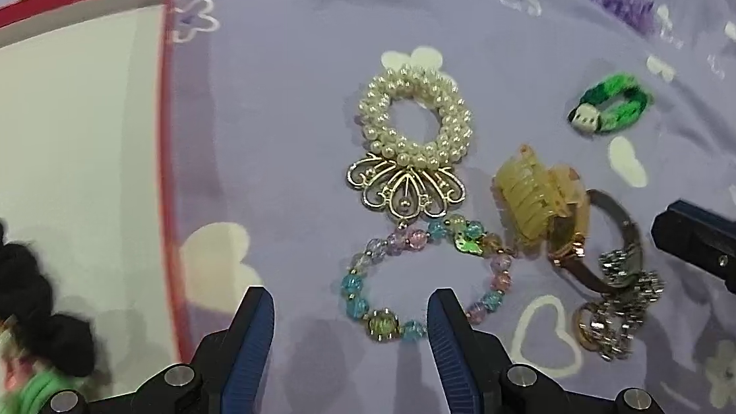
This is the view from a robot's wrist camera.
Would a camera move just long enough to touch the gold filigree fan charm be too short to touch the black scrunchie seen at (13,283)? Answer: no
In a vertically flipped version of this photo, is the black scrunchie seen at (13,283) on the left or right? Answer: left
Which thirds line would the black scrunchie seen at (13,283) have to cross the centre of the frame to reach: right or left? Answer: right
If someone blew on the fluffy purple scrunchie seen at (620,0) from the side facing away from the middle of the photo, which way would it drift in the image, left or right? Answer: left
Which sideways nudge to the gold filigree fan charm is the risky one with the fluffy purple scrunchie seen at (620,0) nearby, right or left from the camera's view? Answer: right
If a waterline drawn on the image rose steadily from its bottom edge, which of the black scrunchie seen at (13,283) or the fluffy purple scrunchie seen at (620,0) would it reach last? Answer: the fluffy purple scrunchie
